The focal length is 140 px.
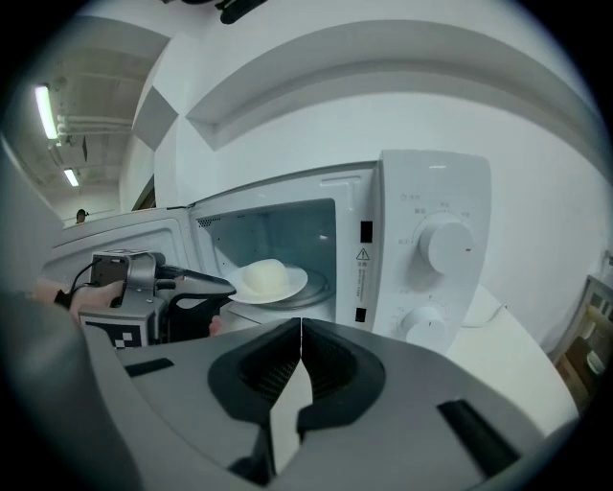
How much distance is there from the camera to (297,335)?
0.318 ft

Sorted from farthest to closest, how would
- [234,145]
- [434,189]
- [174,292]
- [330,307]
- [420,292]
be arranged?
[234,145]
[330,307]
[174,292]
[420,292]
[434,189]

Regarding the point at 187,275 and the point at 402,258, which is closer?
the point at 402,258

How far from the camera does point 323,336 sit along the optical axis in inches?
3.22

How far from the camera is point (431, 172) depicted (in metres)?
0.076

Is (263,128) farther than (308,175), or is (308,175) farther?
(263,128)

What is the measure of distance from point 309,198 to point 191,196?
616 millimetres

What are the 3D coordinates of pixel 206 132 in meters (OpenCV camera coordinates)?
(-0.471, -0.534, 0.498)

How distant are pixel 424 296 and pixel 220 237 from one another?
1.274 ft

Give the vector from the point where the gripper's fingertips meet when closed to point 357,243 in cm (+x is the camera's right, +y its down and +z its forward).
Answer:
(5.8, -5.6, 3.1)

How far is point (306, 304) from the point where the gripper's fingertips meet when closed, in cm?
14.6

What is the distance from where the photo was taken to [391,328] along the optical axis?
116mm

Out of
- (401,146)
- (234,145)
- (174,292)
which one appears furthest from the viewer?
(234,145)

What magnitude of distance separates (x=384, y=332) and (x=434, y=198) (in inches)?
4.91

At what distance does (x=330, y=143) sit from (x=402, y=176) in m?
0.385

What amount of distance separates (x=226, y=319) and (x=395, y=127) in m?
0.646

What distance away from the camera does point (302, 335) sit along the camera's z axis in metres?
0.100

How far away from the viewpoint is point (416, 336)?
97mm

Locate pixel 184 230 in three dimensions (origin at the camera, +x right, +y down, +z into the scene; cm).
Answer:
(-23.9, -3.0, 23.4)

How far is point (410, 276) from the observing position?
3.91 inches

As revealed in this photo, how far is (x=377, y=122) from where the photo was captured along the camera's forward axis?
310mm

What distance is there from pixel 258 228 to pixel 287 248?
0.115 metres

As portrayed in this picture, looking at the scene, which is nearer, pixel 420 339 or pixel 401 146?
pixel 420 339

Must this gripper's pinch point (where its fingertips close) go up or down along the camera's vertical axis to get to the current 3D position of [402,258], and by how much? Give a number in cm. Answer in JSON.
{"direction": "up", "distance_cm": 4.3}

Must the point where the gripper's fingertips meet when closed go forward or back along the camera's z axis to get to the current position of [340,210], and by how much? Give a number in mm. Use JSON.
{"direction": "forward", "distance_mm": 33}

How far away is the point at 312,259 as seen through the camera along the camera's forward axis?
43.4 cm

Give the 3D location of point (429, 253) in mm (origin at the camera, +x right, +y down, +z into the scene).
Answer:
(84, 5, 81)
